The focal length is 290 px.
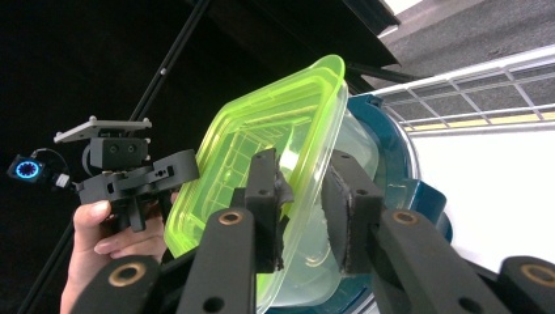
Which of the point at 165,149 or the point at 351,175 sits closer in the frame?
the point at 351,175

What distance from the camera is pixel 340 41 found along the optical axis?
1.420m

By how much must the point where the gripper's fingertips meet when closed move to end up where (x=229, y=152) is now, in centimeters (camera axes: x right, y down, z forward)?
(-4.6, -1.0, 11.1)

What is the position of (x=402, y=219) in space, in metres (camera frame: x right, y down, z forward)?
(0.031, 0.015, 0.070)

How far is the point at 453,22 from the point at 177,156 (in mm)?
1681

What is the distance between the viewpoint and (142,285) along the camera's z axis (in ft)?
0.166

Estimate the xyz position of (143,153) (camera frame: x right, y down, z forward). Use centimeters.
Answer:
(-14.3, -0.3, 30.3)

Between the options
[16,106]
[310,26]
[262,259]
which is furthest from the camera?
[310,26]

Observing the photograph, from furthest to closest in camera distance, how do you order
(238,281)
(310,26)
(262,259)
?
(310,26), (262,259), (238,281)

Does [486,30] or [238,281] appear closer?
[238,281]

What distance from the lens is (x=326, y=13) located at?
4.293ft

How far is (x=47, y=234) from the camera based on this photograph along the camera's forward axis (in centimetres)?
102.8

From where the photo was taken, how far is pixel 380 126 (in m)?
0.153

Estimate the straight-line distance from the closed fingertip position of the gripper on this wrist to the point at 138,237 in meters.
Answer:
0.218

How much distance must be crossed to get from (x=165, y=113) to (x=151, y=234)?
0.999 meters

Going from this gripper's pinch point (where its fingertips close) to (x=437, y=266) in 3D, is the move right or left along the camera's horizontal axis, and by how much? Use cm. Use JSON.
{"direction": "right", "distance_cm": 2.2}

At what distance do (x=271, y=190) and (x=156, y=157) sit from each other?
1192 millimetres

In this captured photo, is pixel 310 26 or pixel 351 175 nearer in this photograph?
pixel 351 175

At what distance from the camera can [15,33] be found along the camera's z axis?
930 millimetres

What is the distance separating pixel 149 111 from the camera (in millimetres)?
1141

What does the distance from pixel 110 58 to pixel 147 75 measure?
0.138 meters

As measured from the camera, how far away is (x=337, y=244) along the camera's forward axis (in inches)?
3.24

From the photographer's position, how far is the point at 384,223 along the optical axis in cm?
6.8

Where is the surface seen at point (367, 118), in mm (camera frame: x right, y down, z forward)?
(52, -22, 165)

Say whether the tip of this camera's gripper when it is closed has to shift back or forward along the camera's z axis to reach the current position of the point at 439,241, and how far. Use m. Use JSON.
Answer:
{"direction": "back", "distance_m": 0.052}

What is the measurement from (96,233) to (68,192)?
40.04 inches

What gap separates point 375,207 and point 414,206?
0.053 m
